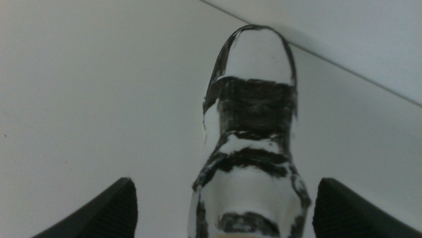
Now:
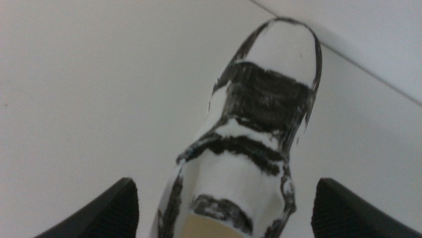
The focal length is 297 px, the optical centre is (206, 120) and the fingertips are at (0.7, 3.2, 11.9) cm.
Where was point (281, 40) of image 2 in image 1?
[252, 48]
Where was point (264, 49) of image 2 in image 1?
[239, 60]
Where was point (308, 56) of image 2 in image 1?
[280, 57]
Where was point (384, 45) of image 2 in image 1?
[348, 39]
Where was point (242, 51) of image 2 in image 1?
[219, 68]
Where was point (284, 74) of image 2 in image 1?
[264, 79]
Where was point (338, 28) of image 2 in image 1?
[303, 27]
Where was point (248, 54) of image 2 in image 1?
[226, 69]
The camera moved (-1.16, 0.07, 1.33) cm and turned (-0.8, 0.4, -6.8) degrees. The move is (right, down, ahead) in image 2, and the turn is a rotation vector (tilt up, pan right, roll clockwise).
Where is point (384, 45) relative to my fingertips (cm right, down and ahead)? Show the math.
Same point in image 1: (348, 39)
Lens distortion: small
With the camera's turn undone = (348, 39) rotated by (0.8, -0.4, 6.8) degrees = (355, 52)
Parallax in x = 355 - 384 = -29 px
Pixels from centre = 355 - 206 = 149 px
Depth = (focal length * move right - pixels from centre * move ahead) / parallax = (297 * (-1.16) - 149 * 1.33) / (-29) = (-344.52 - 198.17) / (-29) = -542.69 / (-29) = 18.7 cm
Right of the camera = (x - centre x) * depth / focal length = (384 - 206) * 18.7 / 297 = 11.2 cm
Down from the camera = (y - centre y) * depth / focal length = (45 - 120) * 18.7 / 297 = -4.7 cm
From the fingertips = (right, down, depth) - fingertips = (11.2, -4.7, 18.7) - (0.7, 3.2, 11.9) = (10.5, -7.9, 6.8) cm
Is that point where the fingertips would close? no
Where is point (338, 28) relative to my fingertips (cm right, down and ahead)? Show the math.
Same point in image 1: (303, 27)
Lens distortion: small
With the camera's turn undone = (303, 27) rotated by (0.8, -0.4, 6.8) degrees = (312, 35)
Parallax in x = 312 - 338 = -26 px
Pixels from centre = 312 - 206 = 106 px
Depth = (focal length * move right - pixels from centre * move ahead) / parallax = (297 * (-1.16) - 106 * 1.33) / (-26) = (-344.52 - 140.98) / (-26) = -485.5 / (-26) = 18.7 cm
Right of the camera = (x - centre x) * depth / focal length = (338 - 206) * 18.7 / 297 = 8.3 cm
Down from the camera = (y - centre y) * depth / focal length = (28 - 120) * 18.7 / 297 = -5.8 cm
From the fingertips = (right, down, depth) - fingertips = (8.3, -5.8, 18.7) - (0.7, 3.2, 11.9) = (7.6, -9.0, 6.8) cm
Is that point where the fingertips would close? no
